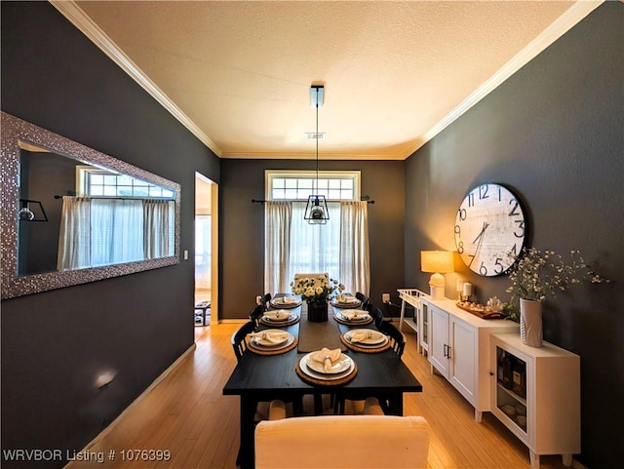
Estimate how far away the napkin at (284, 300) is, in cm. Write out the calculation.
Edges: (272, 302), (300, 301)
Actual size ≈ 28.8 cm
Size in the image = sqrt((300 - 272)^2 + (302 - 301)^2) = 28 px
Focal length ≈ 260 px
Depth = focal length * actual size / size in the image = 260 * 28.8 / 28 = 267.4 cm
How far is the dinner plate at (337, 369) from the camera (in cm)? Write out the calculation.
Edges: (298, 364), (354, 367)
Actual size ≈ 29.6 cm
Size in the image = sqrt((354 - 298)^2 + (367 - 364)^2) = 56 px
Depth = focal length * actual size / size in the image = 260 * 29.6 / 56 = 137.4 cm
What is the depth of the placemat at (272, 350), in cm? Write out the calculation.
Edges: (246, 347), (297, 343)
Actual size ≈ 32.4 cm
Size in the image = sqrt((297 - 246)^2 + (347 - 343)^2) = 51 px
Depth = focal length * actual size / size in the image = 260 * 32.4 / 51 = 165.2 cm
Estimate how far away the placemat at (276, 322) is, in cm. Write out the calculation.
Edges: (260, 322), (299, 321)
Actual size ≈ 32.3 cm
Size in the image = sqrt((299 - 260)^2 + (322 - 321)^2) = 39 px
Depth = focal length * actual size / size in the image = 260 * 32.3 / 39 = 215.3 cm
